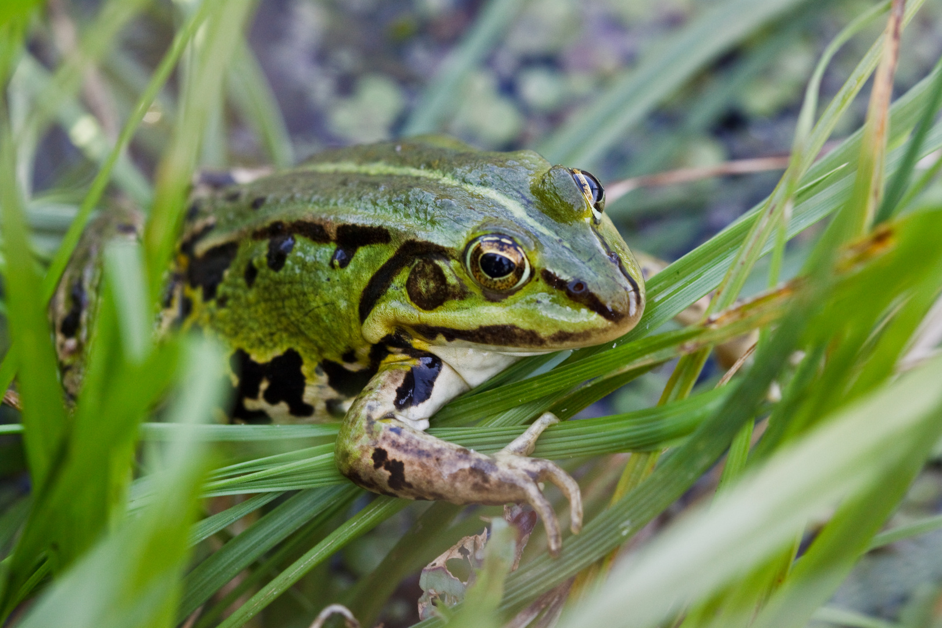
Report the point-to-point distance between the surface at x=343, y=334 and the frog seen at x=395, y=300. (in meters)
0.008m
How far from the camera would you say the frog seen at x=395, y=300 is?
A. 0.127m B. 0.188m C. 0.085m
C. 0.085m
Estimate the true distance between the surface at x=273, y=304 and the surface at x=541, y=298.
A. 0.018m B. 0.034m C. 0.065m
B. 0.034m
